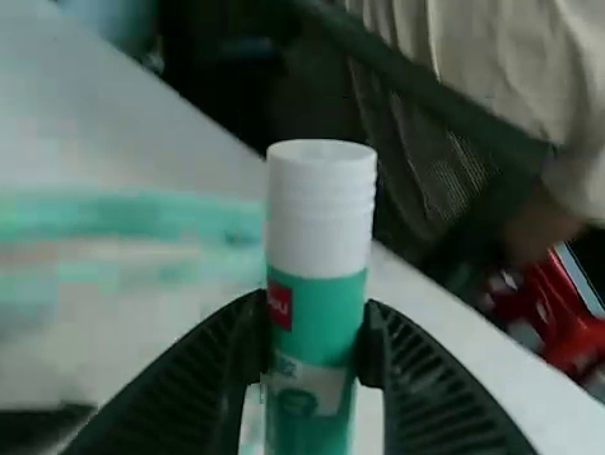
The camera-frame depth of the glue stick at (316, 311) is 123 mm.
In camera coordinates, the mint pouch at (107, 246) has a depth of 399 mm.
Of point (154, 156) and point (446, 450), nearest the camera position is point (446, 450).
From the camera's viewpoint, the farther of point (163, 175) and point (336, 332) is point (163, 175).
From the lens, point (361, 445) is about 389 mm away.
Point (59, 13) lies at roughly 512 mm from the camera.
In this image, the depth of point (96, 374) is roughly 346 mm.
